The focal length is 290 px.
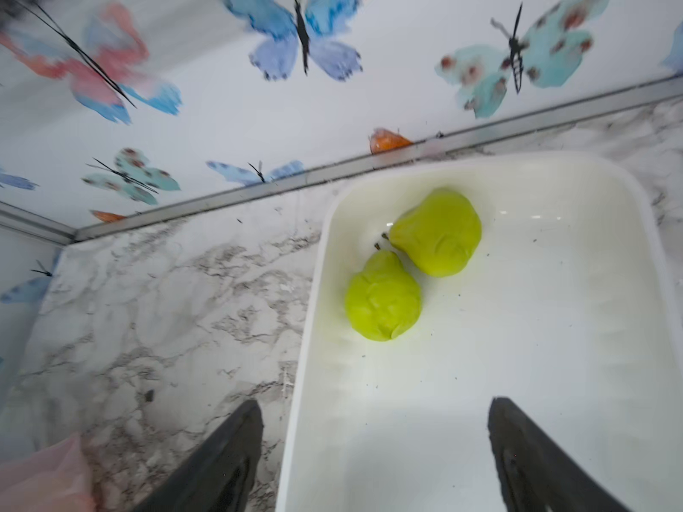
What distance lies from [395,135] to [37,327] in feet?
2.161

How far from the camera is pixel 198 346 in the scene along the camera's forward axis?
1.254ft

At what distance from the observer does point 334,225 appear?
0.909 feet

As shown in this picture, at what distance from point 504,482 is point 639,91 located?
394 millimetres

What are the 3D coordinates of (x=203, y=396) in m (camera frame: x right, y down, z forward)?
(-0.159, 0.154, 0.355)

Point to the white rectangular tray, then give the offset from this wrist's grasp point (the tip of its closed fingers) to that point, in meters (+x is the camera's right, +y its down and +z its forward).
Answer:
(576, 355), offset (0.183, 0.026, 0.122)

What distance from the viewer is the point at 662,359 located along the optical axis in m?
0.165

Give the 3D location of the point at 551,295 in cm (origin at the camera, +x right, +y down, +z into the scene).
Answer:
(18.7, 3.2, 23.7)

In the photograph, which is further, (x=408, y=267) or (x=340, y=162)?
(x=340, y=162)

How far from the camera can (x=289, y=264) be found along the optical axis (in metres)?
0.368

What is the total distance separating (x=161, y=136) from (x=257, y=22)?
206 mm

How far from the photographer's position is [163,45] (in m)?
0.285

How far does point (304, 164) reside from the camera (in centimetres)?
41.6

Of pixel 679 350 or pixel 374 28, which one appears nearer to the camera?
pixel 679 350

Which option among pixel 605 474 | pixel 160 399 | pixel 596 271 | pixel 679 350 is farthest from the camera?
pixel 160 399

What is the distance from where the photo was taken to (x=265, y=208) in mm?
417

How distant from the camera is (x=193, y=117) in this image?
0.359 metres

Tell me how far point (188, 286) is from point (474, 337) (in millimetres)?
378
